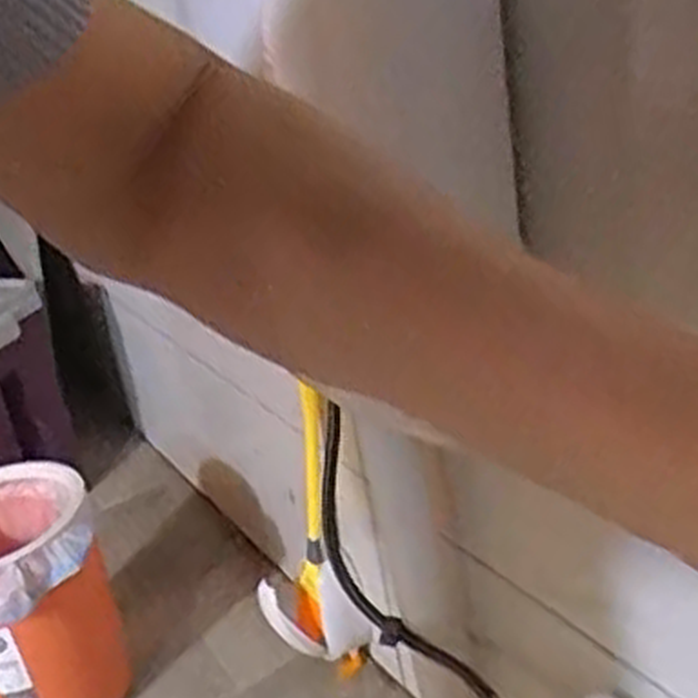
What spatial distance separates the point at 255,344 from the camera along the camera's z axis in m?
0.33

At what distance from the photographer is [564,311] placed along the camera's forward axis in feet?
0.71

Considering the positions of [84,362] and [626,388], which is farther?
[84,362]

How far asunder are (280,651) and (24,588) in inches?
13.87

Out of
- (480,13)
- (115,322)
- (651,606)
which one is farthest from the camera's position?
(115,322)

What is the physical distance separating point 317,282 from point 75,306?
1.62 m

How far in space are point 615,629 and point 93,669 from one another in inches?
27.68

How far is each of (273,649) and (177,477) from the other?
1.576ft

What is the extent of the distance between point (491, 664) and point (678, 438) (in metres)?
0.87

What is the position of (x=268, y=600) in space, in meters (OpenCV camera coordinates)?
(-0.096, 0.301, 1.272)

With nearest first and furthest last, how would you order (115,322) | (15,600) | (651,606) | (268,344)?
(268,344) < (651,606) < (15,600) < (115,322)

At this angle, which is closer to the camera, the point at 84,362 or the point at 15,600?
the point at 15,600

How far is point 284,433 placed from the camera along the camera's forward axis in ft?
4.24

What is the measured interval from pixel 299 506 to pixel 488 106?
71.3 centimetres

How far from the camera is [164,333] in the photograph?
1.57 metres

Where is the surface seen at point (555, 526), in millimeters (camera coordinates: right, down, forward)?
(165, 141, 837)

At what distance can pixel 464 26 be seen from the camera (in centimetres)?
70.7

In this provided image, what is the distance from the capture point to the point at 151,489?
1.77 metres

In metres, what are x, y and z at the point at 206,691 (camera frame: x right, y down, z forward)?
(-0.176, 0.424, 1.326)

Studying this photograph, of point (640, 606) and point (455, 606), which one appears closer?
point (640, 606)

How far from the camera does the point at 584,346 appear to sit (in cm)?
21.5

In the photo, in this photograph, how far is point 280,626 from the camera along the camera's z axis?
125.2 cm

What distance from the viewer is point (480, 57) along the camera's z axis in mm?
704
